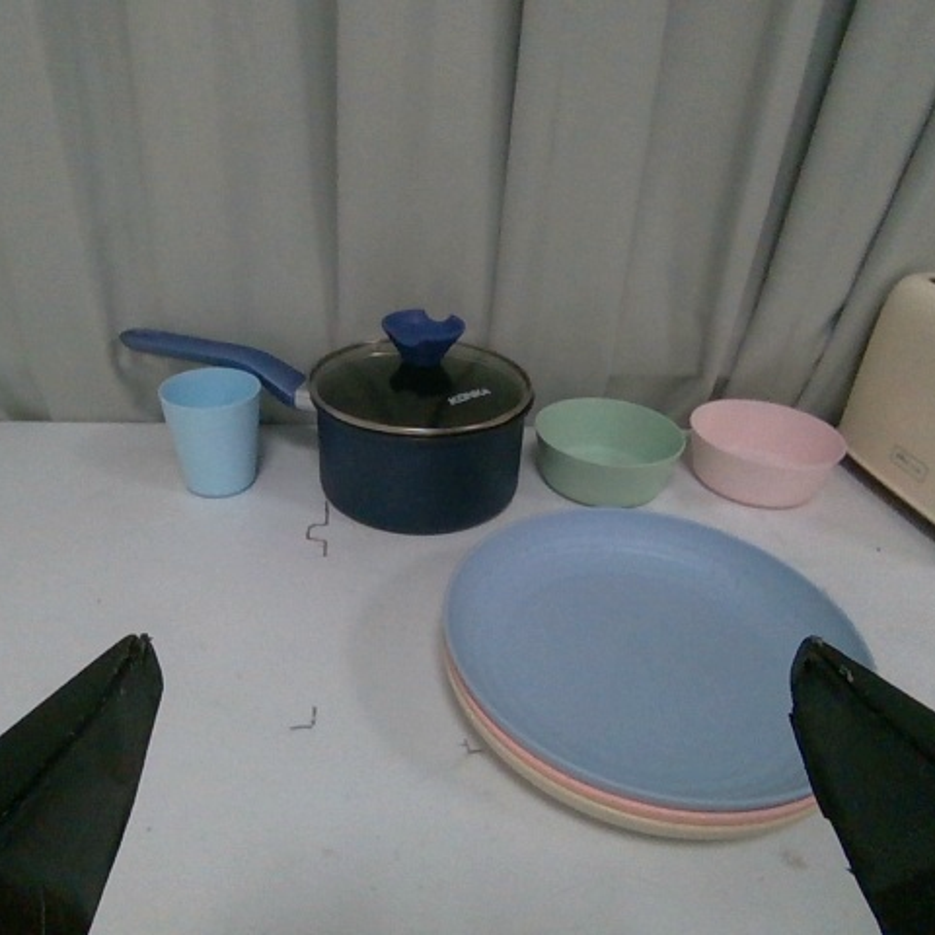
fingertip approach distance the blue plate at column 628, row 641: 27.2 cm
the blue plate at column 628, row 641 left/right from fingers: right by 13.4 cm
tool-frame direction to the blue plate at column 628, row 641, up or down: down
